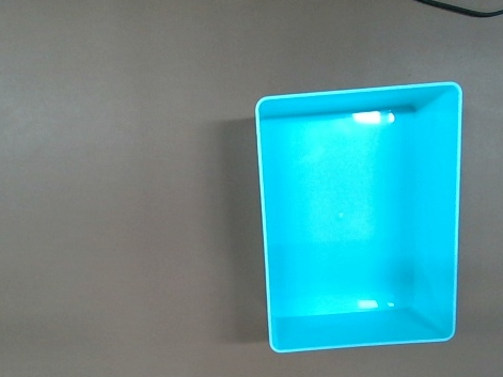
the turquoise bin at (360, 165) distance from lens (inches) = 22.9
the turquoise bin at (360, 165) physical width (inches) = 9.8
